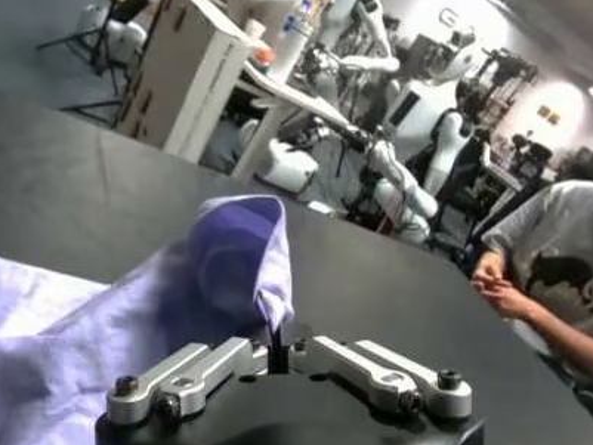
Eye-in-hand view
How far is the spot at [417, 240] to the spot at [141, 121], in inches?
About 53.9 in.
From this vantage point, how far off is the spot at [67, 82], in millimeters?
About 2776 mm.
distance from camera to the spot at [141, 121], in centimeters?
About 164.7 cm.
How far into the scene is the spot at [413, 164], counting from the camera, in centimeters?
About 219.2 cm.
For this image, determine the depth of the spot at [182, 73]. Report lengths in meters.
About 1.365 m.
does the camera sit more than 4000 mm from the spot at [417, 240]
No.
